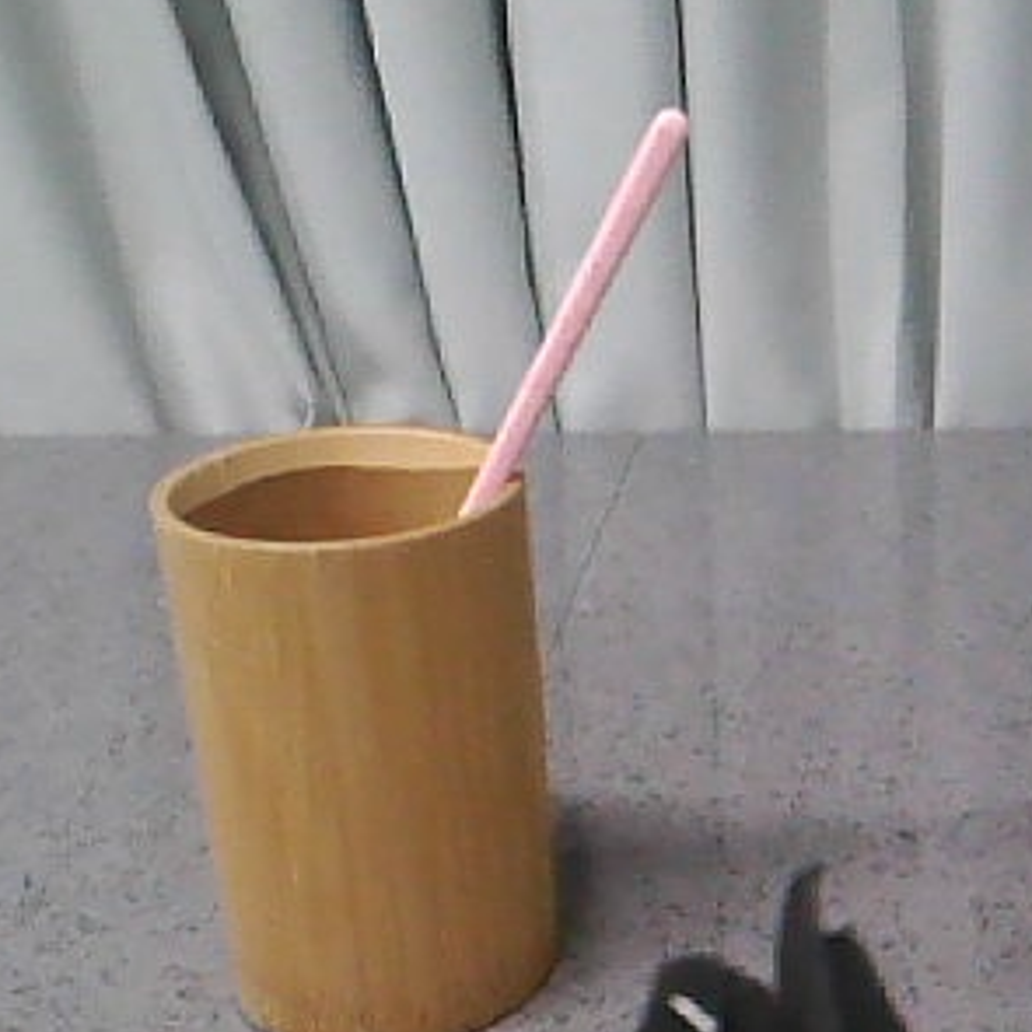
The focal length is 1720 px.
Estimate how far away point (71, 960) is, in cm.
44.5
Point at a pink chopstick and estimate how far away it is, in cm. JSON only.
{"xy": [662, 141], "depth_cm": 36.2}
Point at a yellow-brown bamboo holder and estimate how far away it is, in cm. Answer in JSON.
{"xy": [351, 617], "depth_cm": 35.8}
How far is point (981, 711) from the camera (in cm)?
55.2
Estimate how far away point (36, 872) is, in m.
0.484
